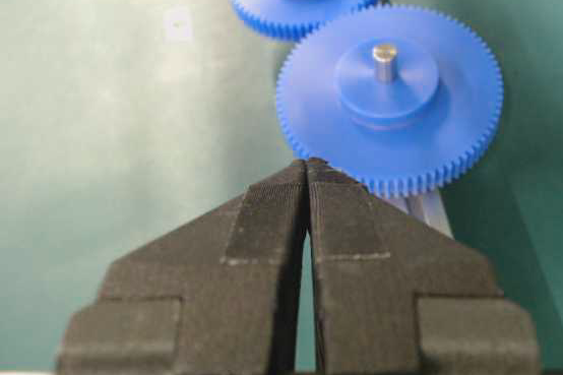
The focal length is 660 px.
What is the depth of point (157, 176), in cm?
40.5
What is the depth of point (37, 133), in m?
0.43
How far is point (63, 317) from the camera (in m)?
0.36
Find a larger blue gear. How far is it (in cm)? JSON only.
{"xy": [404, 135], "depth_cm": 33.5}
